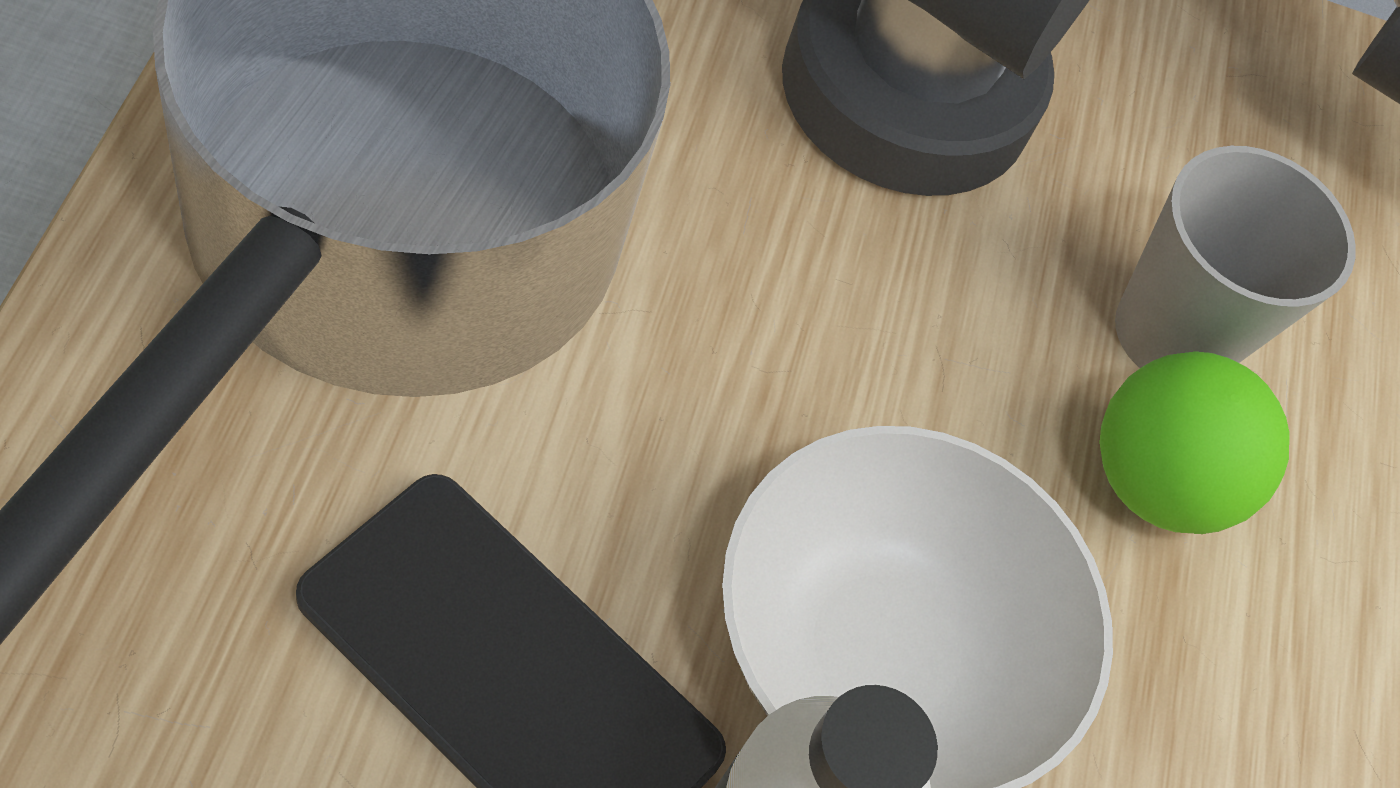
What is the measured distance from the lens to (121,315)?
1.959 ft

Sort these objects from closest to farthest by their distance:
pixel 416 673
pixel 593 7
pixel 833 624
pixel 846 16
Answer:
pixel 416 673, pixel 833 624, pixel 593 7, pixel 846 16

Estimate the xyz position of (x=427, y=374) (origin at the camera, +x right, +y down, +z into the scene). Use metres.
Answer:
(-0.095, -0.007, 0.590)

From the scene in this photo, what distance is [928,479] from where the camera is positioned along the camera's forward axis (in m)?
0.60

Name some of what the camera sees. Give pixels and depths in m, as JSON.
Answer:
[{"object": "cup", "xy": [1245, 241], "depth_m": 0.664}, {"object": "ball", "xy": [1194, 443], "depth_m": 0.585}]

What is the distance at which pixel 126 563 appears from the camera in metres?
0.55

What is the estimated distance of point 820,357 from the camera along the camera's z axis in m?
0.65

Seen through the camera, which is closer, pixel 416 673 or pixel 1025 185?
pixel 416 673

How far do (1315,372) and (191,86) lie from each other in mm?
452

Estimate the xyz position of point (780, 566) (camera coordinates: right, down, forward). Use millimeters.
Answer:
(28, 60, 583)

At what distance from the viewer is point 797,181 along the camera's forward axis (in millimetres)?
685

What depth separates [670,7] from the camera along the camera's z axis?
71.9cm

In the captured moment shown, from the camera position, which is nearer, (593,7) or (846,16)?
(593,7)

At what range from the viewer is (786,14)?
2.393 feet

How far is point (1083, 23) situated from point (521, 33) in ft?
0.87

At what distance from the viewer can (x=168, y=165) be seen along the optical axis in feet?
2.07

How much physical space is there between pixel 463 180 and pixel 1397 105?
17.04 inches

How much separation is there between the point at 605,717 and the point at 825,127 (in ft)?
0.86
